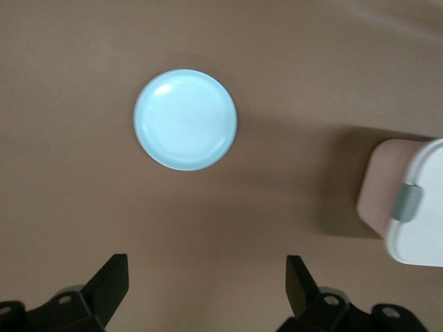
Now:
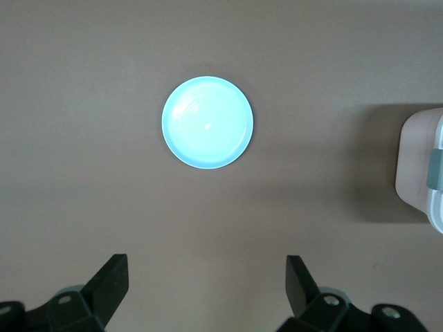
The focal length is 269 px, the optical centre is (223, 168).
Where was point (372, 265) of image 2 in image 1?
[324, 272]
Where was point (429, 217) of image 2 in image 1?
[386, 242]
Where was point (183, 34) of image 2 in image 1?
[170, 16]
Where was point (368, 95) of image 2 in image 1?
[348, 116]
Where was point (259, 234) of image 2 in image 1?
[225, 238]
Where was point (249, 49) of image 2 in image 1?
[242, 47]
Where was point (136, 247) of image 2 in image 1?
[90, 243]
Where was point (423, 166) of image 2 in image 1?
[388, 194]
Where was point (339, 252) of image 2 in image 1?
hidden
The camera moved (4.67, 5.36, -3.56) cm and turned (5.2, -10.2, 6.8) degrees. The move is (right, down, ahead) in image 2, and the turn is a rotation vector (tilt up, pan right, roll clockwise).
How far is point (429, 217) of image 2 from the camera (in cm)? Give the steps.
Match in image 1: (386, 242)
Lens distortion: small
Without the rotation = (386, 242) rotated by (-5.2, 10.2, -6.8) degrees = (478, 255)
Shift in x = 478 - 429 = 49 px
Pixels from centre = 478 - 223 = 255 px
Depth = (focal length * move right - pixels from centre * move ahead) / shift = (269 * 4.67 - 255 * (-3.56)) / 49 = (1256.23 - (-907.8)) / 49 = 2164.03 / 49 = 44.2 cm
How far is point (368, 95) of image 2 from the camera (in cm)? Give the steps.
Match in image 1: (348, 116)
Lens distortion: small
Without the rotation = (348, 116) rotated by (-5.2, 10.2, -6.8) degrees = (403, 118)
Shift in x = 403 - 368 = 35 px
Pixels from centre = 403 - 223 = 180 px
Depth = (focal length * move right - pixels from centre * move ahead) / shift = (269 * 4.67 - 180 * (-3.56)) / 35 = (1256.23 - (-640.8)) / 35 = 1897.03 / 35 = 54.2 cm
